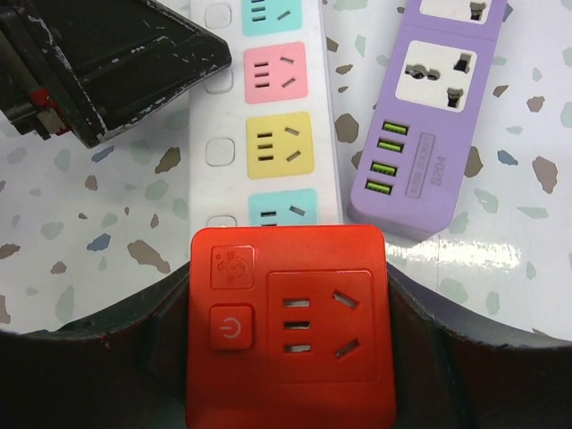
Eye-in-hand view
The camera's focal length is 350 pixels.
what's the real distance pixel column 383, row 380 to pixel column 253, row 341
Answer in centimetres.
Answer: Close to 3.7 cm.
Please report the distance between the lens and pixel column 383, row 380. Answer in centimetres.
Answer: It's about 9.4 cm away.
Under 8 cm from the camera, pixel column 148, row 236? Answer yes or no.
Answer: no
